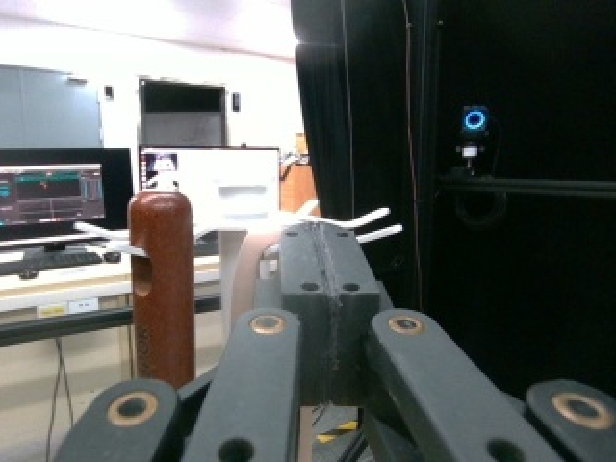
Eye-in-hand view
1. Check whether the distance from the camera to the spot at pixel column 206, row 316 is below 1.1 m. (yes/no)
no
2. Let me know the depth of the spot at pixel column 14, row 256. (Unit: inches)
approx. 56.2 in
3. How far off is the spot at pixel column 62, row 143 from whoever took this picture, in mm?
approx. 3584 mm
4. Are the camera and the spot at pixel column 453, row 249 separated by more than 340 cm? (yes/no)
no
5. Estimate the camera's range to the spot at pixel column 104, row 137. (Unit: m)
approx. 3.774 m
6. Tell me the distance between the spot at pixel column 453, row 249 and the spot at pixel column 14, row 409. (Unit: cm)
approx. 146.9 cm
